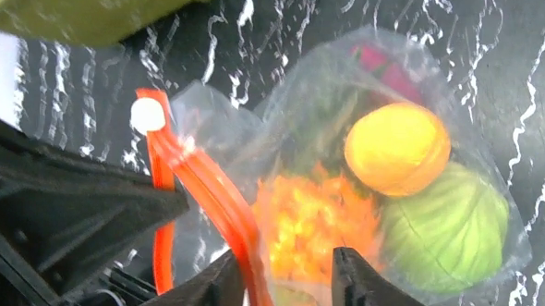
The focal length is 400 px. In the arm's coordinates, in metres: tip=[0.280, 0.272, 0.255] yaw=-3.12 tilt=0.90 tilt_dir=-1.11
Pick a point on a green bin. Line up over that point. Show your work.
Green bin: at (88, 14)
Spot straight below the gripper: (420, 205)
Gap right in the picture ≈ -0.290 m
Gap up in the picture ≈ 0.180 m
Picture right, in the arm's axes = (cos(yaw), sin(yaw)) = (cos(-3.12), sin(-3.12)) = (-1.000, -0.022)
Picture up, in the arm's axes = (-sin(yaw), cos(yaw)) = (0.022, -1.000)
Move = gap right × picture right + gap up × picture up = -0.290 × (-1.000, -0.022) + 0.180 × (0.022, -1.000) = (0.294, -0.174) m
New position = tip + move = (0.280, 0.272) + (0.294, -0.174) = (0.574, 0.098) m
Distance to move = √(0.294² + (-0.174)²) = 0.342 m
Already lined up (within 0.02 m)? 0.342 ≥ 0.02, so no
